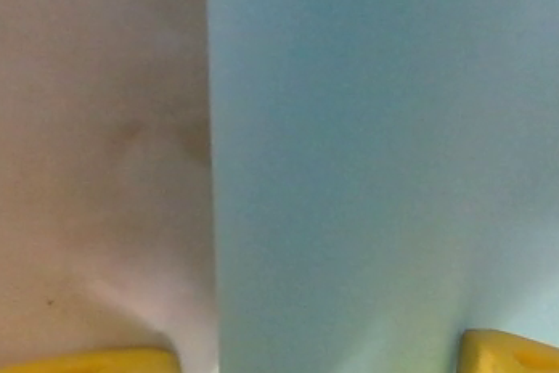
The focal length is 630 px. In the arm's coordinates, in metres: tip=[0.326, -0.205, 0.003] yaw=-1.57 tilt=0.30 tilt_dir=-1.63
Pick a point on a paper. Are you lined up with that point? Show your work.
Paper: pixel (469, 58)
Spot straight below the gripper: (303, 358)
Gap right in the picture ≈ 0.016 m
Gap up in the picture ≈ 0.049 m
Picture right, in the arm's axes = (cos(yaw), sin(yaw)) = (cos(-1.57), sin(-1.57)) = (0.001, -1.000)
Picture up, in the arm's axes = (-sin(yaw), cos(yaw)) = (1.000, 0.001)
Move = gap right × picture right + gap up × picture up = 0.016 × (0.001, -1.000) + 0.049 × (1.000, 0.001) = (0.049, -0.016) m
New position = tip + move = (0.326, -0.205) + (0.049, -0.016) = (0.375, -0.221) m
Length of the move = √(0.049² + (-0.016)²) = 0.052 m
Lined up (within 0.02 m)? 0.052 ≥ 0.02, so no
